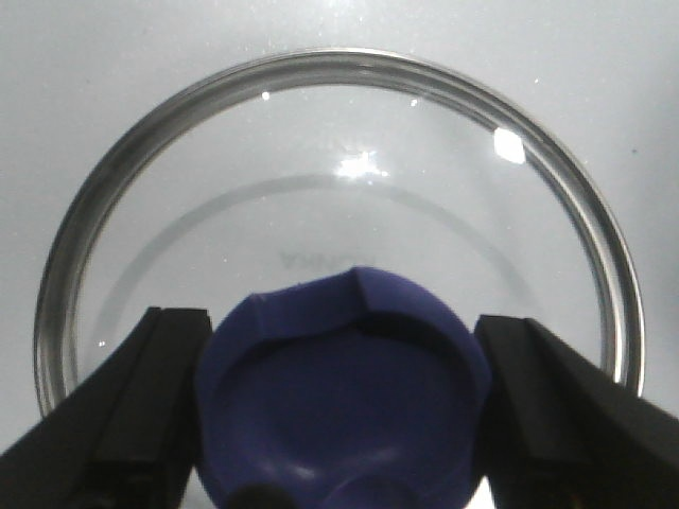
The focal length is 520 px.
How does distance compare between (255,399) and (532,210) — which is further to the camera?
(532,210)

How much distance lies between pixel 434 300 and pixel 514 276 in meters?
0.11

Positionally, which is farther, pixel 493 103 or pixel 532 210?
pixel 532 210

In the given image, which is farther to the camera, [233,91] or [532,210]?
[532,210]

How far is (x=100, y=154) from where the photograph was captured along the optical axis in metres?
0.19

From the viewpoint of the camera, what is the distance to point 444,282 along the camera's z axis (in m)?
0.19

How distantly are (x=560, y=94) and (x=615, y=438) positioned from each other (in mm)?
152

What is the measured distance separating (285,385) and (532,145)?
0.10 metres

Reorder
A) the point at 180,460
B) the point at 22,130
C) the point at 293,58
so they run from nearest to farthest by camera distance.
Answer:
the point at 180,460 < the point at 293,58 < the point at 22,130

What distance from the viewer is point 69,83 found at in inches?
7.42

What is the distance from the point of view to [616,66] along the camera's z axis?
0.648ft

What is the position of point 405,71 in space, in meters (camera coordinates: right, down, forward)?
(0.019, -0.045, 0.148)

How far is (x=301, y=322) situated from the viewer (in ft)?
0.28

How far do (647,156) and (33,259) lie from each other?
22.6 cm

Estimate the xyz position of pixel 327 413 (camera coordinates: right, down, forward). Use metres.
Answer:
(-0.002, 0.031, 0.088)

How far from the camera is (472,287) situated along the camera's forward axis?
19.0 centimetres

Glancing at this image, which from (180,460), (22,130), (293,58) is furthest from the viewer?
(22,130)

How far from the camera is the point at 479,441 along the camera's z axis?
0.09m

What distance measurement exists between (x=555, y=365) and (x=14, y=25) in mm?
208

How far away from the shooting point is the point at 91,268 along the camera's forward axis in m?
0.18

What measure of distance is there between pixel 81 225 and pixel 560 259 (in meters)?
0.16

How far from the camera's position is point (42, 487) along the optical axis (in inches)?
2.58

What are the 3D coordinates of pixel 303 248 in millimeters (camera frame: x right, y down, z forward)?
(-13, 6, 188)
